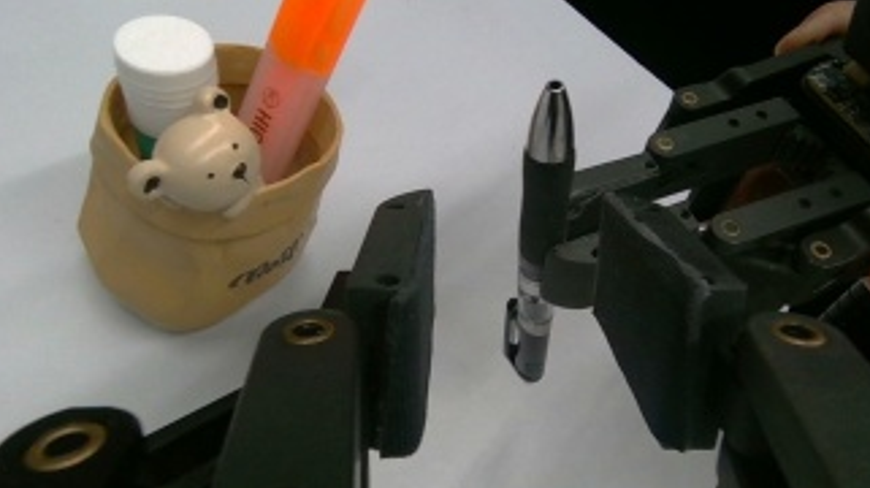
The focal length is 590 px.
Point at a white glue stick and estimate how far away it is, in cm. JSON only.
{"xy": [163, 61], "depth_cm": 15.8}
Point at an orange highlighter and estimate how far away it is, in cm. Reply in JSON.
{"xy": [310, 33], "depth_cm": 19.4}
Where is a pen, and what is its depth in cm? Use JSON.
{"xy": [546, 201], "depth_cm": 14.2}
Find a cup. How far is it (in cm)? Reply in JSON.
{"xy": [174, 248], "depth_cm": 18.5}
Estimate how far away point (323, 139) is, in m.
0.22
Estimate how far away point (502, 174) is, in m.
0.35
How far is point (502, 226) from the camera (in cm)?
32.7
